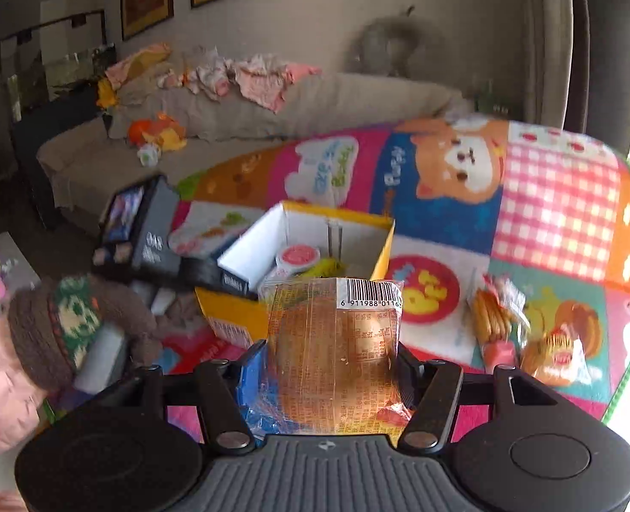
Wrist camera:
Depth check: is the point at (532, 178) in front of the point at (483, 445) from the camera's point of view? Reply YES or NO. NO.
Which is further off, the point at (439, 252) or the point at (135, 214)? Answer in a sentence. Of the point at (439, 252) and the point at (135, 214), the one sitting further away is the point at (439, 252).
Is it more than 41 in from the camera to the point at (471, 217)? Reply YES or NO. NO.
